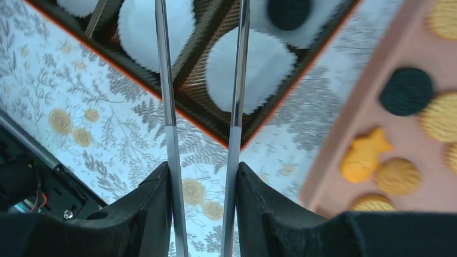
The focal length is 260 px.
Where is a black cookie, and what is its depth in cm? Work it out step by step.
Pixel: (288, 6)
Edge pixels: (266, 8), (310, 8)
Apparent size = 310 − 266 = 44 px
Real size ≈ 4.2 cm
Depth = focal length × real size / apparent size = 260 × 4.2 / 44 = 24.8 cm
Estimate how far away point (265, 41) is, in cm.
27.3
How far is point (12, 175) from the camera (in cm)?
35.8
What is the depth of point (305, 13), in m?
0.255
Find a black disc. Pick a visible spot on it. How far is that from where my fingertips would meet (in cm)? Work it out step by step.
Where the fingertips would meet: at (205, 163), depth ≈ 14.9 cm
Black disc: at (407, 91), depth ≈ 24.1 cm
Forward = object depth − fingertip depth = 24.1 − 14.9 = 9.2 cm
Right of the fingertips ≈ 19.0 cm
Down from the fingertips ≈ -5.6 cm
Total distance = √(forward² + right² + down²) = √(9.2² + 19.0² + (-5.6)²) = 21.8 cm
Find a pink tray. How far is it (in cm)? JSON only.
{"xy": [428, 161], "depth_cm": 26.4}
